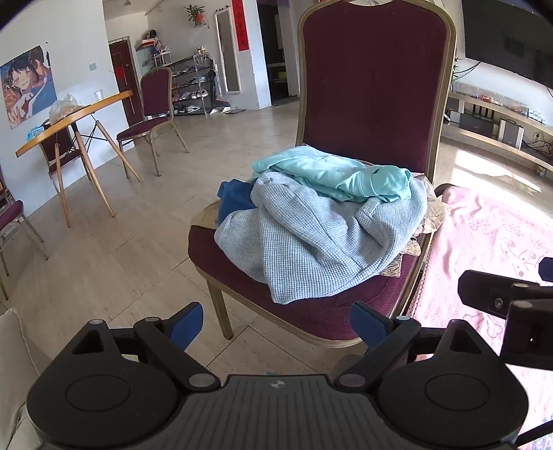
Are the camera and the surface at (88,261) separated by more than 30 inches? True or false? True.
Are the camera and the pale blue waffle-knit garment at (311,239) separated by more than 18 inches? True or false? False.
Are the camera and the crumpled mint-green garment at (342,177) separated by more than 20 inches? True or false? False.
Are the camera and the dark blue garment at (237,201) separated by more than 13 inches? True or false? True.
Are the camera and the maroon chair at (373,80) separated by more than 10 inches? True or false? True.
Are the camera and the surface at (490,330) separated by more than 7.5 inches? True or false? True.
